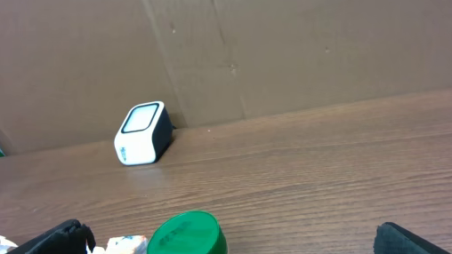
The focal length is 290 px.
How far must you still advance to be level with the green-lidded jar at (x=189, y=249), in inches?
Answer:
4.0 inches
